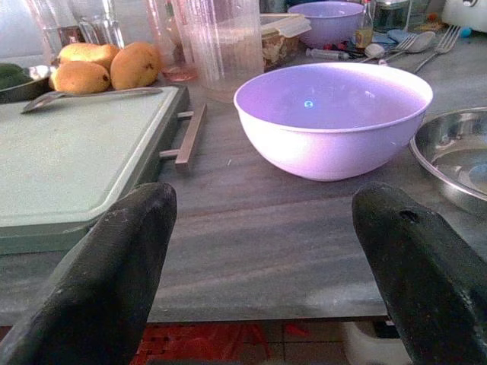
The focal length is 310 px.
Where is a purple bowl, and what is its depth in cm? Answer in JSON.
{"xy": [332, 114], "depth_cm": 26.5}
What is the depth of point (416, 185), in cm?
21.6
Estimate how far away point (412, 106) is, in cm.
21.8
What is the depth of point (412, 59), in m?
0.452
